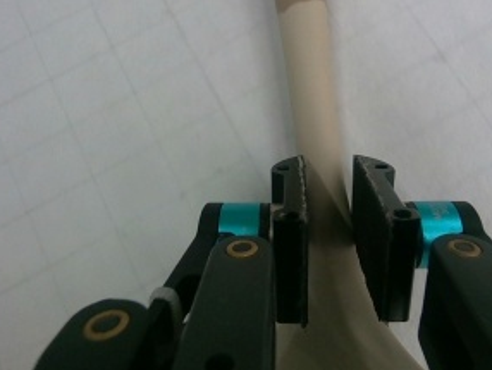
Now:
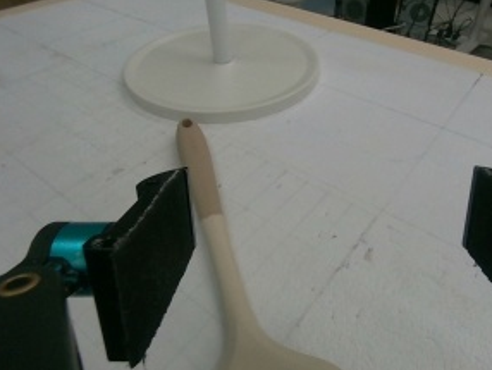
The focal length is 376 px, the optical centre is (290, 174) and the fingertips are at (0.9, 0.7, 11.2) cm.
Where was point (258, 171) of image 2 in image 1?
out of view
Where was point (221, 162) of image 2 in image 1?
out of view
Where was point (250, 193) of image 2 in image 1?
[459, 26]
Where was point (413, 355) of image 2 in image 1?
out of view
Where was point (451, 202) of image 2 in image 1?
out of view
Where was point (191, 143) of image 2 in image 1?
out of view
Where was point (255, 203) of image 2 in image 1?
[462, 53]
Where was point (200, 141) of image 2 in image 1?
out of view
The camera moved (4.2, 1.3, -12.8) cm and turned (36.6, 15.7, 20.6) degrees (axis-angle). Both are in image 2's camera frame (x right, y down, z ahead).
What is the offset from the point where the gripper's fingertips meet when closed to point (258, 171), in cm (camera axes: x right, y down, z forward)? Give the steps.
Same point in image 1: out of view, so can't triangulate
Estimated depth ≈ 29.2 cm
Right of the camera = (x - centre x) × depth / focal length = (258 - 290) × 29.2 / 376 = -2.5 cm
Down from the camera = (y - centre y) × depth / focal length = (171 - 174) × 29.2 / 376 = -0.2 cm
Offset = (right, down, depth) - fingertips = (-2.5, -0.2, 29.2) - (0.9, 0.7, 11.2) = (-3.4, -0.9, 18.0) cm
Would closing now pinch that exact spot? no
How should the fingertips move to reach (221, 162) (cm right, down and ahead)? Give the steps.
Same point in image 1: out of view, so can't triangulate
Estimated depth ≈ 29.9 cm
Right of the camera = (x - centre x) × depth / focal length = (221 - 290) × 29.9 / 376 = -5.5 cm
Down from the camera = (y - centre y) × depth / focal length = (162 - 174) × 29.9 / 376 = -1.0 cm
Offset = (right, down, depth) - fingertips = (-5.5, -1.0, 29.9) - (0.9, 0.7, 11.2) = (-6.4, -1.7, 18.7) cm
Would closing now pinch that exact spot? no
